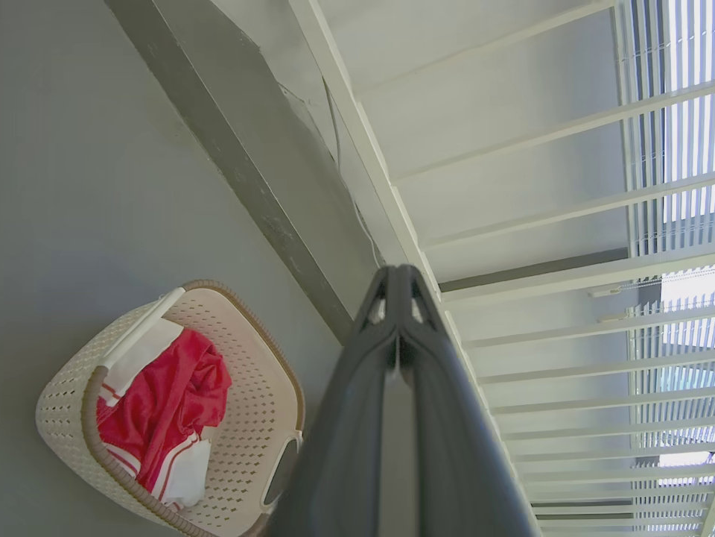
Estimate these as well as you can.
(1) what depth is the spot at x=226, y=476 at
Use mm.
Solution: 516 millimetres
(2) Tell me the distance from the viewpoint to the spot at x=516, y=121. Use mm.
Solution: 886 millimetres
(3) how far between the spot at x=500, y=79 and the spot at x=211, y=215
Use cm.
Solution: 72.1 centimetres
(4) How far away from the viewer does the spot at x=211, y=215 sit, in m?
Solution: 0.664 metres
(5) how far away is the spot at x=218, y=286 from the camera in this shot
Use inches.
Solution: 18.0 inches
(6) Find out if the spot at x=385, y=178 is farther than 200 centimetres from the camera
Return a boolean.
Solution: False
